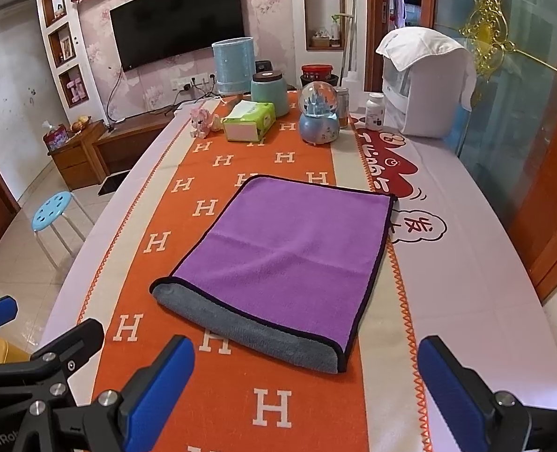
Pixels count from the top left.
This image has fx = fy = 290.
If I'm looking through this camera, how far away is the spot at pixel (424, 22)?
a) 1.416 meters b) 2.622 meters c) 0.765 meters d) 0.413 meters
c)
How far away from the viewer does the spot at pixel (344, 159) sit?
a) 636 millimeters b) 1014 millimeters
a)
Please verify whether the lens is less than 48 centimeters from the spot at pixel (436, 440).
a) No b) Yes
b)
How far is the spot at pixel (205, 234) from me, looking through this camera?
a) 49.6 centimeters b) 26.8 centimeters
a)
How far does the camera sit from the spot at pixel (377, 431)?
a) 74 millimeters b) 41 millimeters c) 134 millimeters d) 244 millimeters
d)
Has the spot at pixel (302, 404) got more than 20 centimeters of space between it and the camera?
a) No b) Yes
b)
